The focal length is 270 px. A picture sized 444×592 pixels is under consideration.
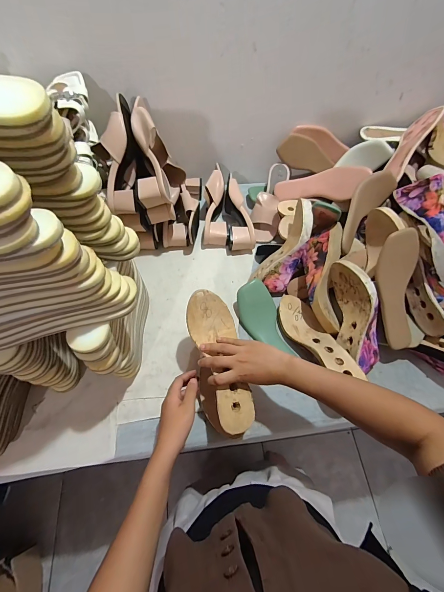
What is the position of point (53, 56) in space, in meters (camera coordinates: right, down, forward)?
(-0.335, -0.476, 0.535)

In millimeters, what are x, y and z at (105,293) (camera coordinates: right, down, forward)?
(-141, -4, 334)

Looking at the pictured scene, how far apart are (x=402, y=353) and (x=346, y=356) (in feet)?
0.560

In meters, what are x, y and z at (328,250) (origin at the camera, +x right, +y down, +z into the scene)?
(0.221, -0.095, 0.566)

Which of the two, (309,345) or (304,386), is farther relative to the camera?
(309,345)

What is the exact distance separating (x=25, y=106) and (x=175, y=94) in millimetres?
494

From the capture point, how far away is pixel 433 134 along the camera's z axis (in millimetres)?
686

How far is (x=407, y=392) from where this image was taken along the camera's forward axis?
56.7 cm

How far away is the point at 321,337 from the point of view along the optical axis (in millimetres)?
577

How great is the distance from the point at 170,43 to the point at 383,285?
0.642 meters

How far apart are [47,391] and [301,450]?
977 millimetres

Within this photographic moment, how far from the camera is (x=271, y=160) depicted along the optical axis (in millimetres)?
787

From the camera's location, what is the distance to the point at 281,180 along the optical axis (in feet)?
2.498

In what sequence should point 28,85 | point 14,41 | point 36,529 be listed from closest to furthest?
point 28,85 < point 14,41 < point 36,529

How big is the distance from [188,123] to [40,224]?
56.3 centimetres

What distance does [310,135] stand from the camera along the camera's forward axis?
71.4 centimetres

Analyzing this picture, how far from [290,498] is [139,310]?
0.396 meters

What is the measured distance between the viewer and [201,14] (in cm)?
50.1

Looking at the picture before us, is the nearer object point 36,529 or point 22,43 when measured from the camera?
point 22,43

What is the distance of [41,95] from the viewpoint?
227 millimetres

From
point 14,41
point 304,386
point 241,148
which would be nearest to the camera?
point 304,386

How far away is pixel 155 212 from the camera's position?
60.3 centimetres

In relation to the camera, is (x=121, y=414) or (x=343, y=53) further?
(x=343, y=53)
